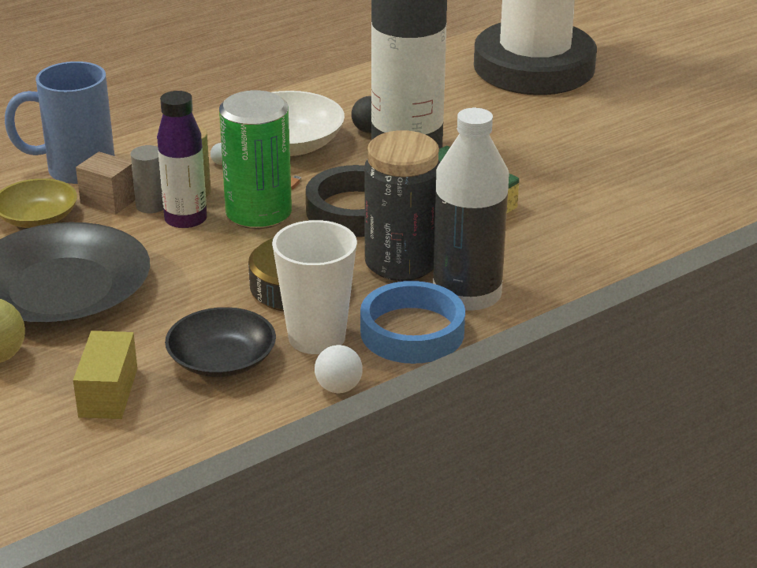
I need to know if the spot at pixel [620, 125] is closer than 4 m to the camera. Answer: yes
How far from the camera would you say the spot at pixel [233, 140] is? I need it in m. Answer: 1.40
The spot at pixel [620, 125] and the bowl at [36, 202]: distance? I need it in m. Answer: 0.64
